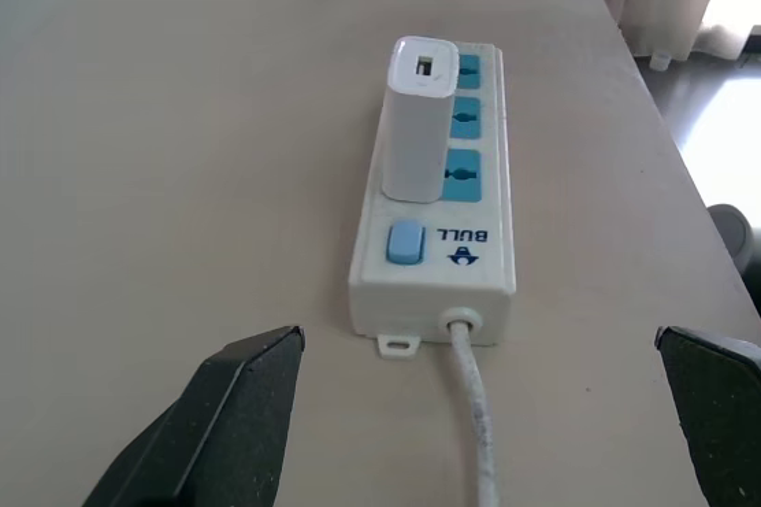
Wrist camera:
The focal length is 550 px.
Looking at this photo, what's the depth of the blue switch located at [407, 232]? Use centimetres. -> roughly 19.4 centimetres
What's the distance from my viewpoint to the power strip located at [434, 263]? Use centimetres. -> roughly 18.9 centimetres
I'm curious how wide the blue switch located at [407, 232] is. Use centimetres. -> roughly 1.3 centimetres
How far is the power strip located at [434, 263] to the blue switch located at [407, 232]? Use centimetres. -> roughly 1.6 centimetres
